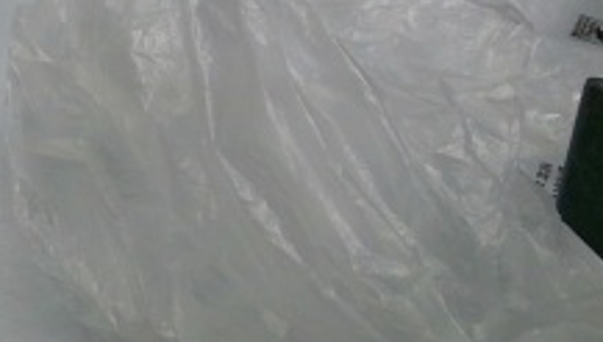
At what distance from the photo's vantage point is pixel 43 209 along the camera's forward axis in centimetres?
15.9

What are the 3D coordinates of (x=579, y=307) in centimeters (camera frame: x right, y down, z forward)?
(6.9, 3.4, 16.5)

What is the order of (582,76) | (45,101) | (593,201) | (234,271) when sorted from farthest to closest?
(582,76)
(45,101)
(234,271)
(593,201)

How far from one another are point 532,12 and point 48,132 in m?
0.177

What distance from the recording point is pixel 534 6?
23.2cm

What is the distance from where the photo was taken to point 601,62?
8.60 inches

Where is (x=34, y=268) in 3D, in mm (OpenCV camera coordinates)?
(-69, 25, 151)

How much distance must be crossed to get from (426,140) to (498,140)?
2.3cm

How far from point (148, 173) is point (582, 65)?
0.500 ft

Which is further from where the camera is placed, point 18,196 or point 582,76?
point 582,76

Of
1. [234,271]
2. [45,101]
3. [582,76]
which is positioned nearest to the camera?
[234,271]

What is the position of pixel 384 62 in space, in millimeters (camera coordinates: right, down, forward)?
(27, -36, 201)

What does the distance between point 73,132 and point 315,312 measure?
8.4cm

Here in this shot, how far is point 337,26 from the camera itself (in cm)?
20.5

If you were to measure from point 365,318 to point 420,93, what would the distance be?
0.078 meters

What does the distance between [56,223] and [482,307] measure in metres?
0.112

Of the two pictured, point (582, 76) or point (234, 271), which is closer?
point (234, 271)

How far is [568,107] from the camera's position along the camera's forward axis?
7.94 inches

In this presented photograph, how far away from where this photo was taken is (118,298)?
14.8 cm

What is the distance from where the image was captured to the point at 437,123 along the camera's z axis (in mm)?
187

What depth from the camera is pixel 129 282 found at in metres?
0.150

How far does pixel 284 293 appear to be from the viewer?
0.492ft

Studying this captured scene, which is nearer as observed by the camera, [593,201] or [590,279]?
[593,201]
